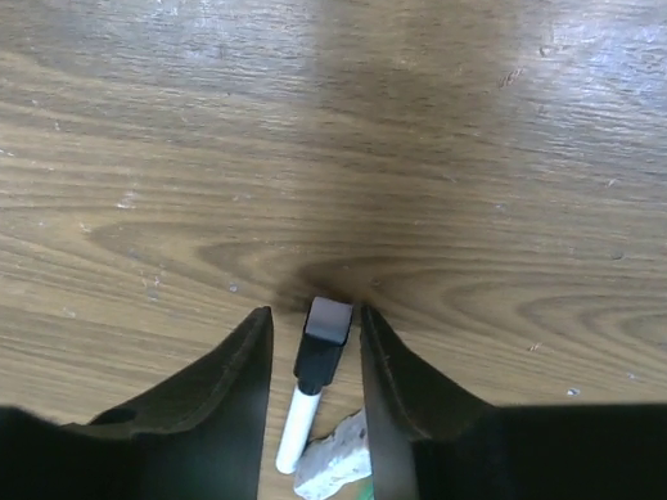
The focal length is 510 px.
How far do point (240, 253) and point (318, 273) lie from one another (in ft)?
0.07

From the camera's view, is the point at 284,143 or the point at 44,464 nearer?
the point at 44,464

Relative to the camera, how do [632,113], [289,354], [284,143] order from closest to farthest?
[632,113] < [284,143] < [289,354]

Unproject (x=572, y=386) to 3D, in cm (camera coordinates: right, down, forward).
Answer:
(7.3, 4.2, 15.3)

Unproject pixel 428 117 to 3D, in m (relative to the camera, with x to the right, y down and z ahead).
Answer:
(0.020, -0.028, 0.106)

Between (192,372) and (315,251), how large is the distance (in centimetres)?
5.2

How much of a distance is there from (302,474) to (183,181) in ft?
0.42

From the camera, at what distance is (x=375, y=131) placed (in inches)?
4.35

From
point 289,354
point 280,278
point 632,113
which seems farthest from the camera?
point 289,354

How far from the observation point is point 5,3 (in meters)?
0.11

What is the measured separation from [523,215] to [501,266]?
1.7 cm

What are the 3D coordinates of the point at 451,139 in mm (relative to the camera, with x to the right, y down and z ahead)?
(25, -24, 108)

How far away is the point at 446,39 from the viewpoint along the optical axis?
0.312 ft

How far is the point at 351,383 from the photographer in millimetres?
175

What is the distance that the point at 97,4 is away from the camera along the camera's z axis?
10.4cm

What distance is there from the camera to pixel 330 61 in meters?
0.10

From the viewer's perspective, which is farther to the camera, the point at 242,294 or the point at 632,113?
the point at 242,294

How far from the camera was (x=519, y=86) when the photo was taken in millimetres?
98

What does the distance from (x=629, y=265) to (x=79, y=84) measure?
0.452 ft

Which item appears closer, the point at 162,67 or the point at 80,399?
the point at 162,67

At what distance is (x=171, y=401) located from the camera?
3.20 inches

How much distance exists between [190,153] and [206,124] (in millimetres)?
10

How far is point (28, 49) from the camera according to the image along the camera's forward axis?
114 millimetres
